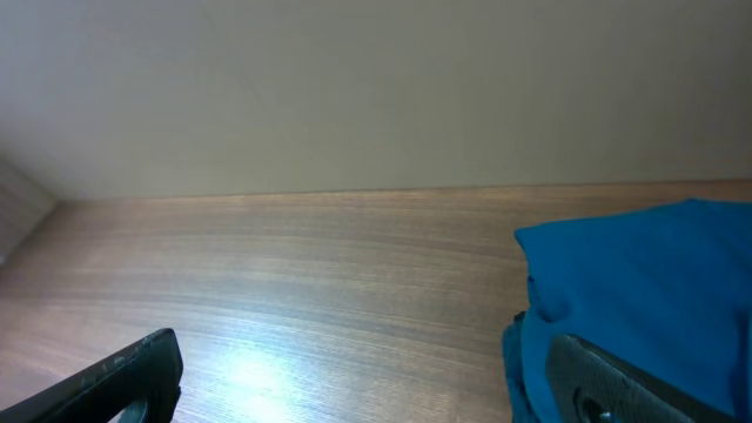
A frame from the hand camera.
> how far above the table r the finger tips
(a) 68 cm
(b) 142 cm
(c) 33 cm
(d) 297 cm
(c)
